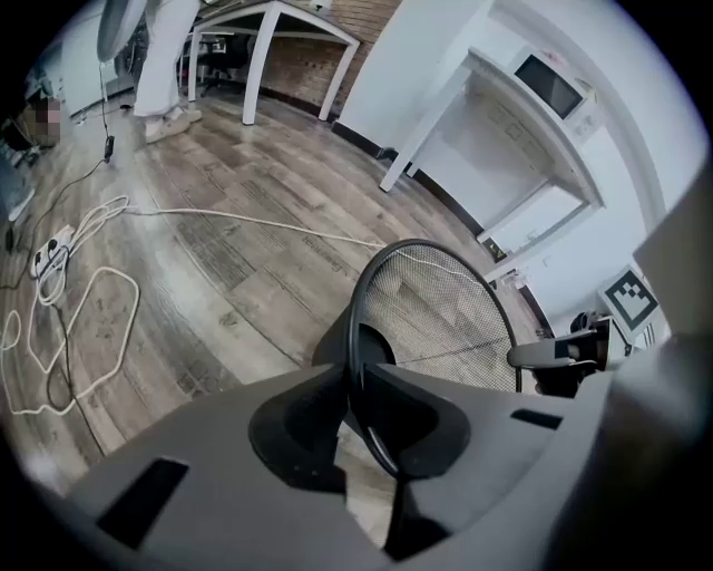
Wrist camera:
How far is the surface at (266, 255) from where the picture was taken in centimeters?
40.1
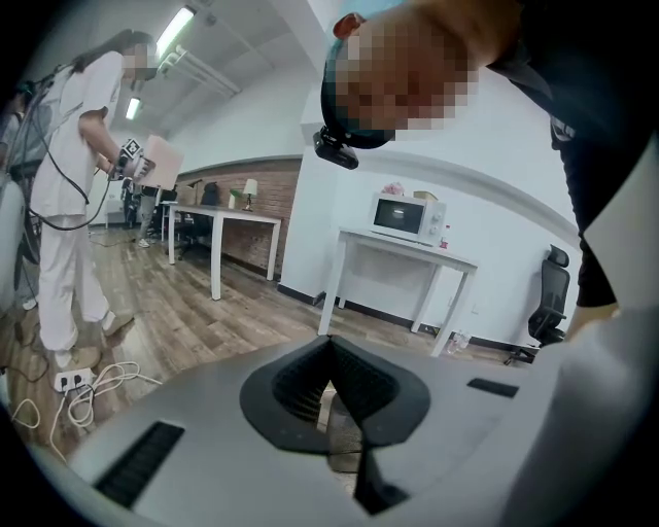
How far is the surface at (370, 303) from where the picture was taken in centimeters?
146.2
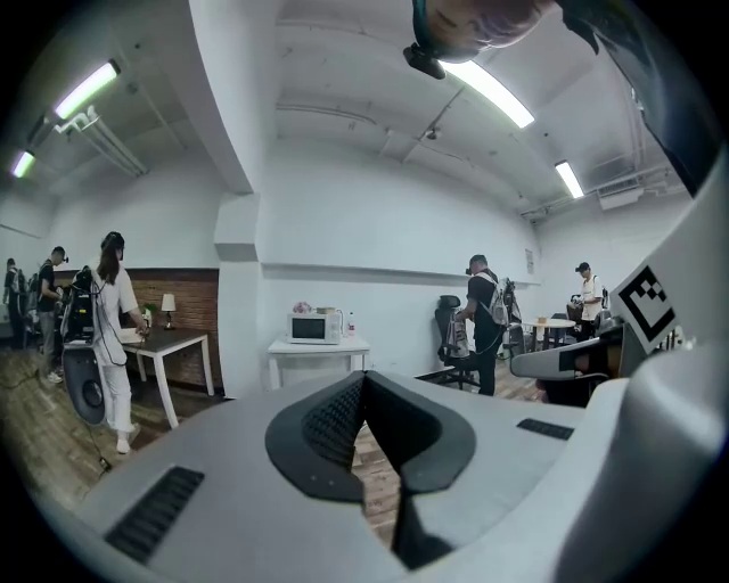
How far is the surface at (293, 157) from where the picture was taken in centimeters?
172.3
